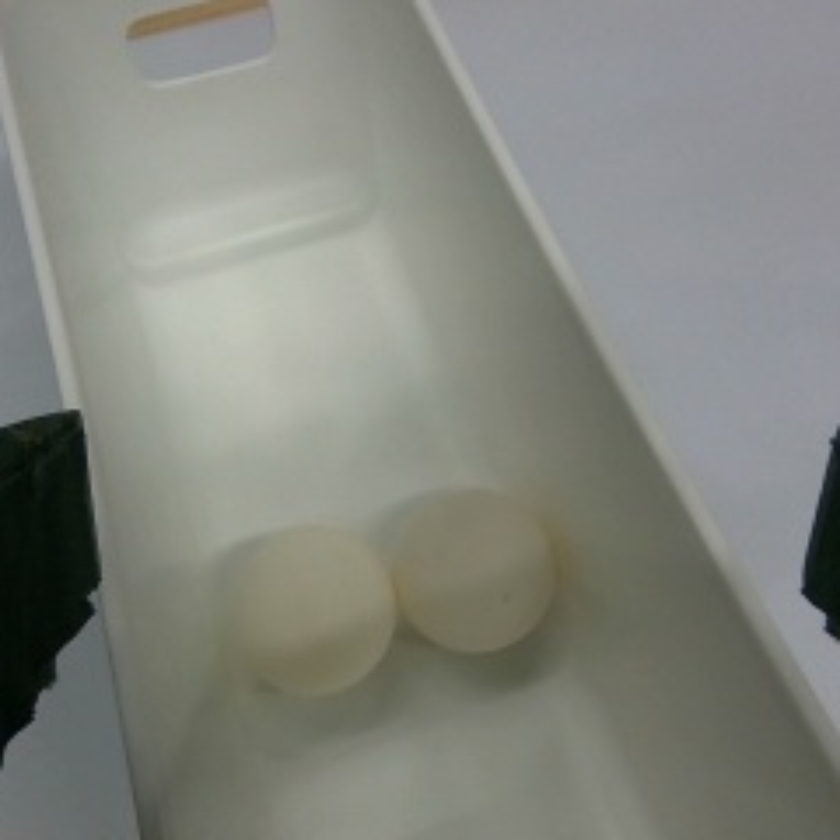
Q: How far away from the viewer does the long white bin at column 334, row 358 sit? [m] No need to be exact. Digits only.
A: 0.24
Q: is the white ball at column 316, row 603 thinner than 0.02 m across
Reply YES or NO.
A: NO
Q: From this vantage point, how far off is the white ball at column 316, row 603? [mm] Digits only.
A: 183
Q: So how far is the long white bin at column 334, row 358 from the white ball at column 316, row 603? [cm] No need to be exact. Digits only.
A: 9
